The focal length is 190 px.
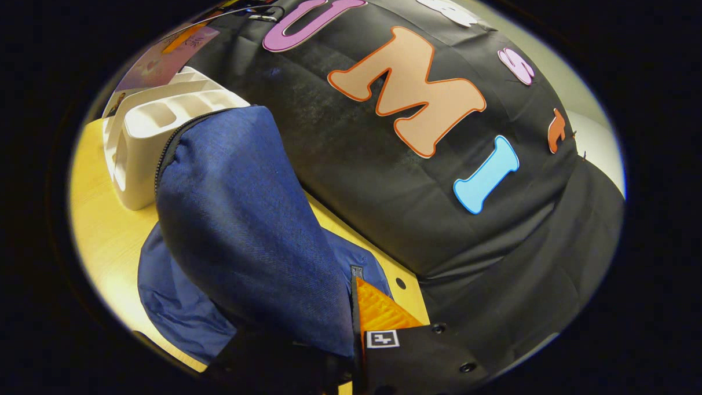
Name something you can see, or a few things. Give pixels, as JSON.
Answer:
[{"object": "bookshelf", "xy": [151, 127]}]

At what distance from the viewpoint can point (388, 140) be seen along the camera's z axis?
0.461 meters

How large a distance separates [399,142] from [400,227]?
0.305m

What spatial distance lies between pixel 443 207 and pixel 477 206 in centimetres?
13.5

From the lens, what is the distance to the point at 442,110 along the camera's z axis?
1.304ft

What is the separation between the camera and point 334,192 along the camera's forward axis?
1.795 feet

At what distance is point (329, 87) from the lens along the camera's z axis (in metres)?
0.400

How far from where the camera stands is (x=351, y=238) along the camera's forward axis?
0.567 metres

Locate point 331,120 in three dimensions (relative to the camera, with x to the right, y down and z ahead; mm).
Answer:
(-50, -227, 447)

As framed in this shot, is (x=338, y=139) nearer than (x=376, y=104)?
No

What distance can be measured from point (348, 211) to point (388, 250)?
233 mm

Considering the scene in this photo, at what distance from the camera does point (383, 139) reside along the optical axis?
18.18 inches

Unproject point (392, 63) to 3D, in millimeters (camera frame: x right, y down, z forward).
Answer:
(104, -374, 339)

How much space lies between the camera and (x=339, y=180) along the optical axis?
527mm

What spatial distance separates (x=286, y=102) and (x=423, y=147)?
397mm

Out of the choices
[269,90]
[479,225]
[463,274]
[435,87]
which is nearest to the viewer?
[435,87]

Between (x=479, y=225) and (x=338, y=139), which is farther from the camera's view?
(x=479, y=225)

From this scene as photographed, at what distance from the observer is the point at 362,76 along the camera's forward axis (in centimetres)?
37.1
